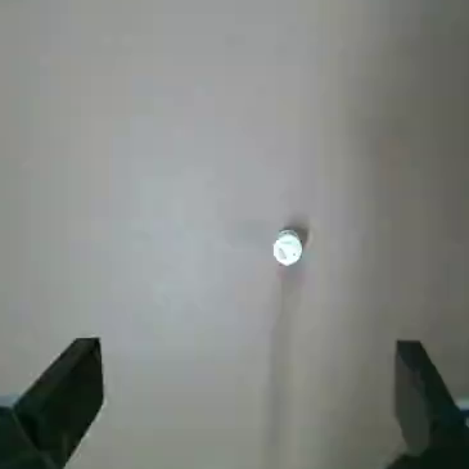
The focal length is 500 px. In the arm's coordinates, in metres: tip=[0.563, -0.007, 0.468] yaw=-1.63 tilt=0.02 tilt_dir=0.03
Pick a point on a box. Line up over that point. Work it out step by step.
Box: at (288, 249)
Spot straight below the gripper: (279, 187)
Error right in the image ≈ 0.011 m
Error up in the image ≈ -0.067 m
Image right, in the arm's axes = (cos(yaw), sin(yaw)) = (cos(-1.63), sin(-1.63)) = (-0.059, -0.998)
Image up, in the arm's axes = (-sin(yaw), cos(yaw)) = (0.998, -0.059)
Move = error right × image right + error up × image up = 0.011 × (-0.059, -0.998) + (-0.067) × (0.998, -0.059) = (-0.068, -0.007) m
Target = tip + move = (0.563, -0.007) + (-0.068, -0.007) = (0.495, -0.014) m
Distance to move = √((-0.068)² + (-0.007)²) = 0.068 m
Lined up to begin with (within 0.02 m)? 0.068 ≥ 0.02, so no
